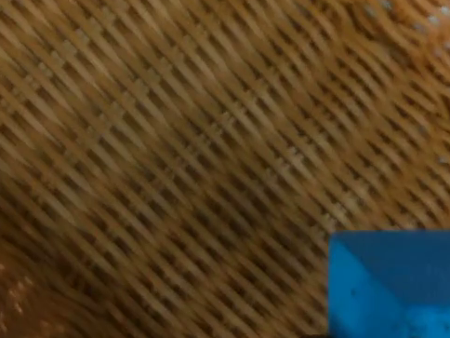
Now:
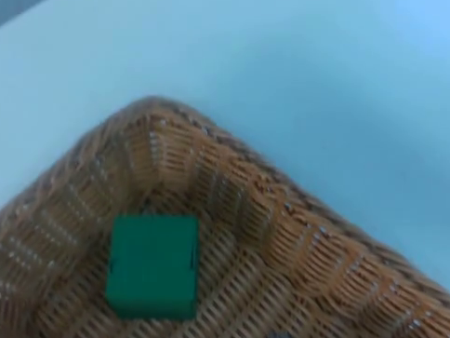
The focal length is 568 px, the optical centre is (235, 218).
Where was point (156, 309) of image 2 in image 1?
out of view
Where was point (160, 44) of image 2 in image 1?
out of view
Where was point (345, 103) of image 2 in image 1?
out of view
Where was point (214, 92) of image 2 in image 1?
out of view
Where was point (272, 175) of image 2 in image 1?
out of view
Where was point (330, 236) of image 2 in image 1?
out of view
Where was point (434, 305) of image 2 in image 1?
out of view
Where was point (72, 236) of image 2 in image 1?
out of view
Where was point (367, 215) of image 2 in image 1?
out of view
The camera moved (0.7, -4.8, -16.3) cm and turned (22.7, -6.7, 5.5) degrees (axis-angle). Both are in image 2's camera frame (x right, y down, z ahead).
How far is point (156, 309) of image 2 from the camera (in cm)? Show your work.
Same point in image 1: out of view, so can't triangulate
Depth by eye: about 32.8 cm
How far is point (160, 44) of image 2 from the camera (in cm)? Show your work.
Same point in image 1: out of view, so can't triangulate
Depth by eye: about 46.4 cm
